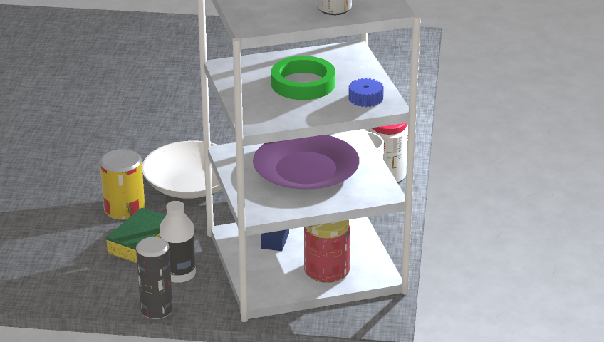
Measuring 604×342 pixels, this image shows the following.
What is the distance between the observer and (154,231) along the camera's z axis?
2637 millimetres

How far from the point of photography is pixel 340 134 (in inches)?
103.36

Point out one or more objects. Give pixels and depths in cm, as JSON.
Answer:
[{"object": "can", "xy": [122, 183], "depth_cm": 268.3}]

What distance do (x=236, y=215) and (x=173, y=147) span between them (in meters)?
0.490

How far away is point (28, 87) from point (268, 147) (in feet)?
2.590

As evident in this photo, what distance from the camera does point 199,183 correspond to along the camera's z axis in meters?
2.825

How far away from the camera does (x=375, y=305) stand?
2517 millimetres

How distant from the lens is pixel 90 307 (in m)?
2.513

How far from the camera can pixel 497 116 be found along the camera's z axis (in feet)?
14.699

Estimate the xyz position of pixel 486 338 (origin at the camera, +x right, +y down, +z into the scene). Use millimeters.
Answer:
(439, 398, 3601)

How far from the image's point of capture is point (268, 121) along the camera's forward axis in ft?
7.661

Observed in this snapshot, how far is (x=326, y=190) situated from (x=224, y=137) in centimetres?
54.1

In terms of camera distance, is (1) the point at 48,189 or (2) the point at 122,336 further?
(2) the point at 122,336

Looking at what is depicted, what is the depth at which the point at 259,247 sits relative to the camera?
262.7cm

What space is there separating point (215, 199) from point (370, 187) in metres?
0.409

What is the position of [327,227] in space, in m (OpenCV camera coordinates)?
(0.043, 0.093, 2.491)

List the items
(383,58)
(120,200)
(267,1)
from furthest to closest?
(383,58)
(120,200)
(267,1)

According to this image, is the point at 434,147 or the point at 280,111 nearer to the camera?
the point at 280,111
